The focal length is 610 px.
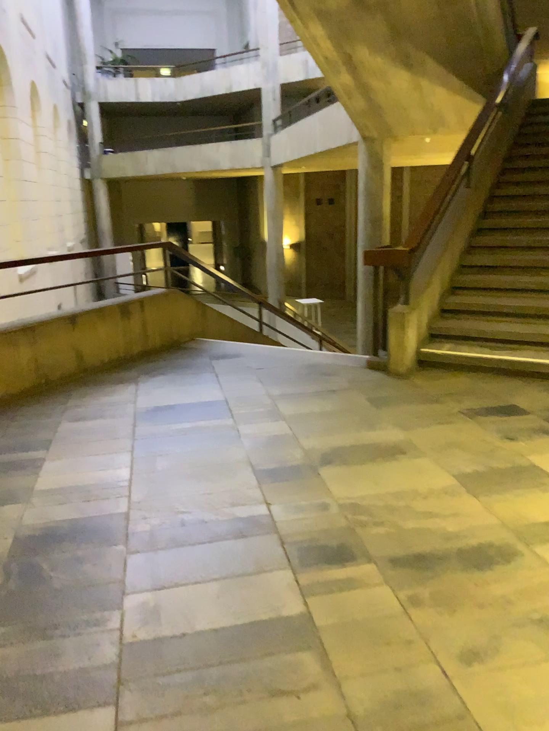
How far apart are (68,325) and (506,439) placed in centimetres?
325

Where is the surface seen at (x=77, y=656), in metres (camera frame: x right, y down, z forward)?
(-0.59, 0.90, 1.83)

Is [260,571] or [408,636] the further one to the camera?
[260,571]

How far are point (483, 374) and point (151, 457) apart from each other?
2.50 metres

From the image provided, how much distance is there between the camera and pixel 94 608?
2039mm

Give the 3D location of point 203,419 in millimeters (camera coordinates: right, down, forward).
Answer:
(-436, 387, 3770)

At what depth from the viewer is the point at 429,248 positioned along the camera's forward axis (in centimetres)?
467

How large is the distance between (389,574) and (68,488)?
158cm

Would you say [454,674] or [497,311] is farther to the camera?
[497,311]

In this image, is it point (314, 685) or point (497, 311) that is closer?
point (314, 685)

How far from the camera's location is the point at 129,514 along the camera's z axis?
2650mm

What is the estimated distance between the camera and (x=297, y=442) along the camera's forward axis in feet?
11.1

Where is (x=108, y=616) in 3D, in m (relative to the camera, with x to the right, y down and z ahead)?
(-0.54, 0.85, 2.00)

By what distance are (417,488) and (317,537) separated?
621 mm

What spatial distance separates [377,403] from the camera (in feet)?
13.0

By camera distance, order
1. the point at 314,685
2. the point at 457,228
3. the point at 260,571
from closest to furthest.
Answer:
the point at 314,685 → the point at 260,571 → the point at 457,228

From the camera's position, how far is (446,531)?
2441mm

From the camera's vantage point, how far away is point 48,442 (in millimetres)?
3467

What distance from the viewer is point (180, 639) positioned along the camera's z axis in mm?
1888

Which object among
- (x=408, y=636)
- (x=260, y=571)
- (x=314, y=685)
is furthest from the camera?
(x=260, y=571)

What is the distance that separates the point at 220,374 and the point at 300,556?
8.34 ft

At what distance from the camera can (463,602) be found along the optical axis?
2.02 m

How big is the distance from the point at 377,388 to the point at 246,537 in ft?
6.69
